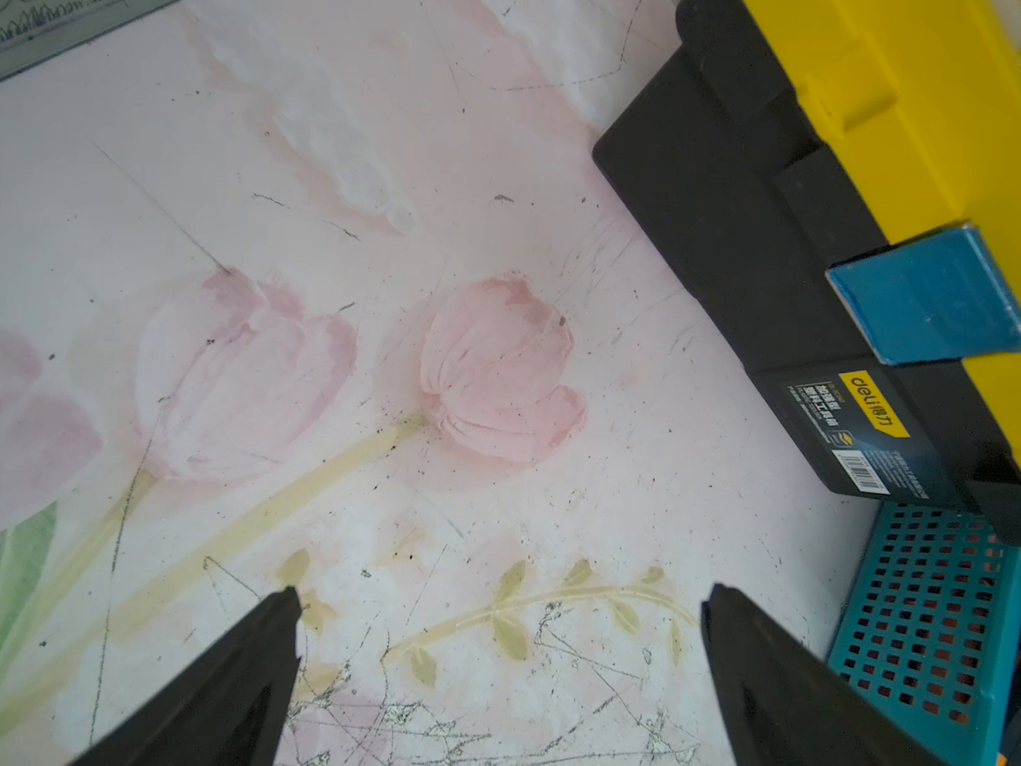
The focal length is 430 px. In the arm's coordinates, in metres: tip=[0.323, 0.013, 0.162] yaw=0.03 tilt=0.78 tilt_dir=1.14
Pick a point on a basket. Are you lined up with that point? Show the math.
Basket: at (927, 636)
Where the gripper would land, going straight down: (394, 533)
Error right in the image ≈ 0.344 m
Error up in the image ≈ -0.072 m
Image right, in the arm's axes = (cos(yaw), sin(yaw)) = (cos(0.03), sin(0.03)) = (1.000, 0.030)
Image up, in the arm's axes = (-sin(yaw), cos(yaw)) = (-0.030, 1.000)
Move = error right · image right + error up · image up = 0.344 · (1.000, 0.030) + (-0.072) · (-0.030, 1.000) = (0.346, -0.062) m
Target = tip + move = (0.323, 0.013) + (0.346, -0.062) = (0.669, -0.049) m
Length of the move = √(0.346² + (-0.062)²) = 0.352 m
Lined up (within 0.02 m)? 0.352 ≥ 0.02, so no
